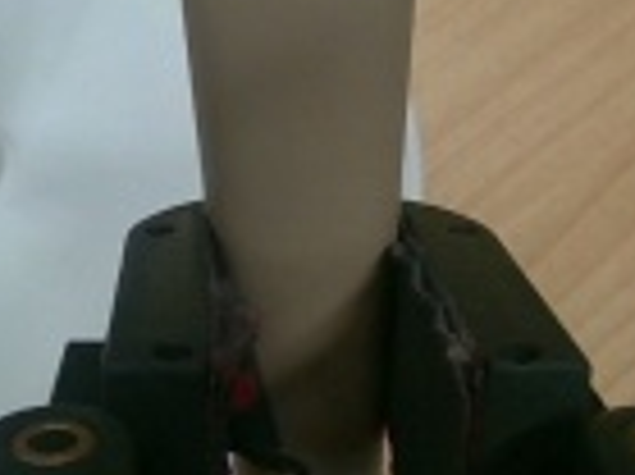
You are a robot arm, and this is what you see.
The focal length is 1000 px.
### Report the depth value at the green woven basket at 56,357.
green woven basket not visible

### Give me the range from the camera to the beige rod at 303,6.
approximately 0.079 metres

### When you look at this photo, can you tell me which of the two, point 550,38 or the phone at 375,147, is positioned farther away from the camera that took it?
not visible

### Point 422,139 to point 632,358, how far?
approximately 0.069 metres

